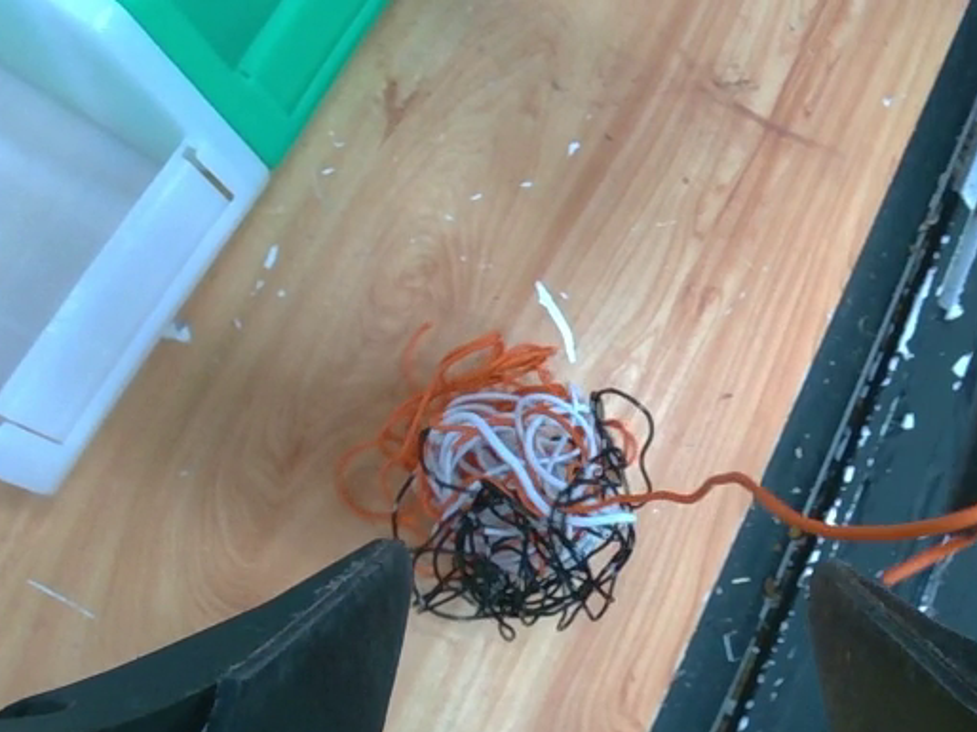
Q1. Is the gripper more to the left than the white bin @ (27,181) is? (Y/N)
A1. N

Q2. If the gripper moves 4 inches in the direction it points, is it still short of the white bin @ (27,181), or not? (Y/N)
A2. Y

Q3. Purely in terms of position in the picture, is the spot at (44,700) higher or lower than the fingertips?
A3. lower

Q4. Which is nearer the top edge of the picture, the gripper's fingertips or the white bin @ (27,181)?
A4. the white bin @ (27,181)

